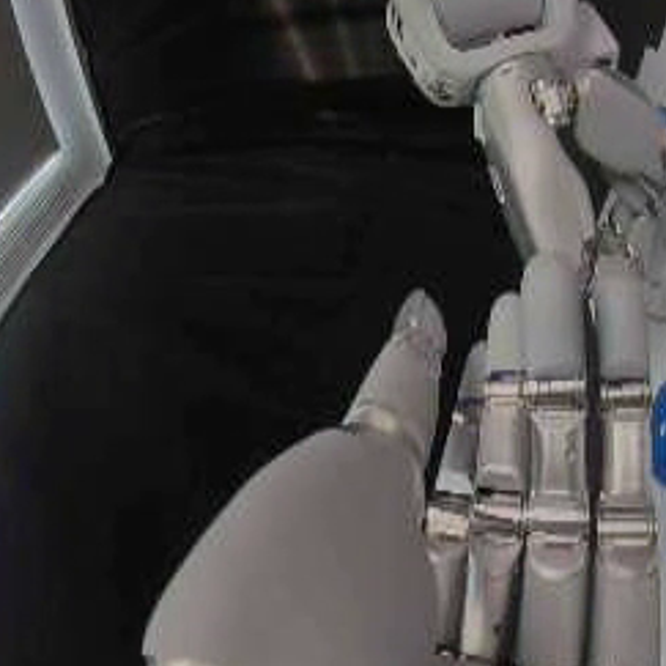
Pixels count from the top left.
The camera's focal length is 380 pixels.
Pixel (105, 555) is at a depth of 67.2 centimetres.
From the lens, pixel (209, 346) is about 97.5 centimetres away.
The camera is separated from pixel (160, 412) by 87.3 centimetres.
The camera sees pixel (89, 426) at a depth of 87.6 centimetres.
